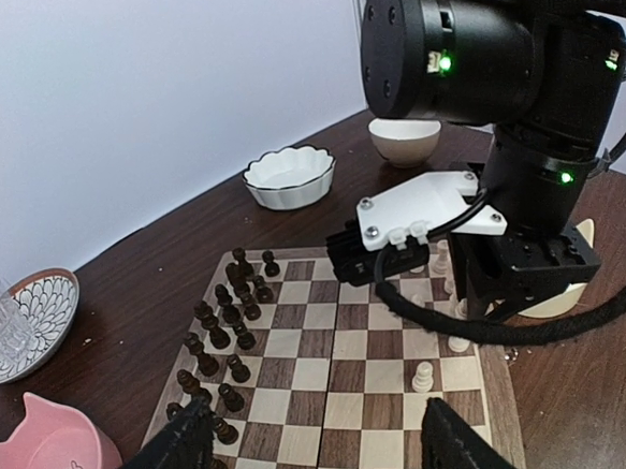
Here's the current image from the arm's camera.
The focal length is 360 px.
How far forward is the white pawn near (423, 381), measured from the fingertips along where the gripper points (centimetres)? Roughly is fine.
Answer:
11
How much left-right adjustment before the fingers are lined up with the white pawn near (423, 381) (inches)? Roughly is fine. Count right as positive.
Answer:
3
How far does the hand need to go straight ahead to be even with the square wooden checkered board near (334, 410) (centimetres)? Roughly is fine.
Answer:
11
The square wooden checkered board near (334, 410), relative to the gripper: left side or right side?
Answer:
right
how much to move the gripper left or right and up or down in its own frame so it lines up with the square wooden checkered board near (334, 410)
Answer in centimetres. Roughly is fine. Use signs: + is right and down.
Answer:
1, 13
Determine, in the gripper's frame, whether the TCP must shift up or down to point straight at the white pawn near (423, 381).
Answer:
down
